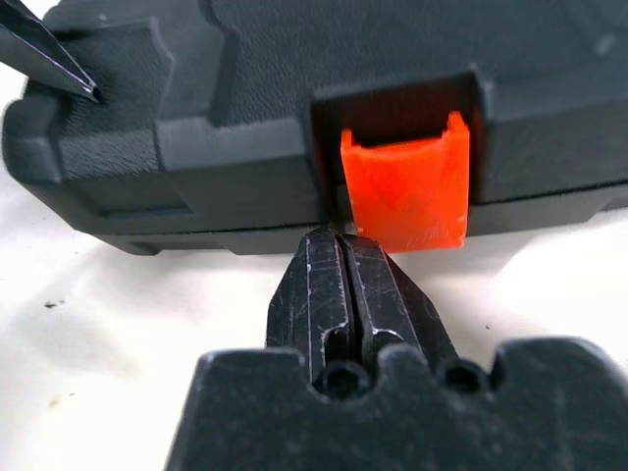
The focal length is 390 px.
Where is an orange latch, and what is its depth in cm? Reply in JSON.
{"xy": [408, 186], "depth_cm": 8.9}
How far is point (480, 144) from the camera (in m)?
0.082
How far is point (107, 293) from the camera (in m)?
0.150
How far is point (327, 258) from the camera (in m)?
0.081
